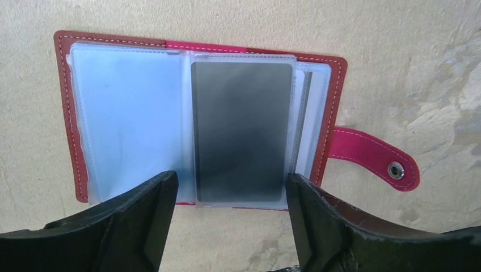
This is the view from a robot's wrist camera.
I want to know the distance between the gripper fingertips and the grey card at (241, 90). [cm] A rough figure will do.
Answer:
5 cm
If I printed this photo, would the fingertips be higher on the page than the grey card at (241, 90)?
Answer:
no
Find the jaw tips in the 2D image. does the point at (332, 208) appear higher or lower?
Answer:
lower
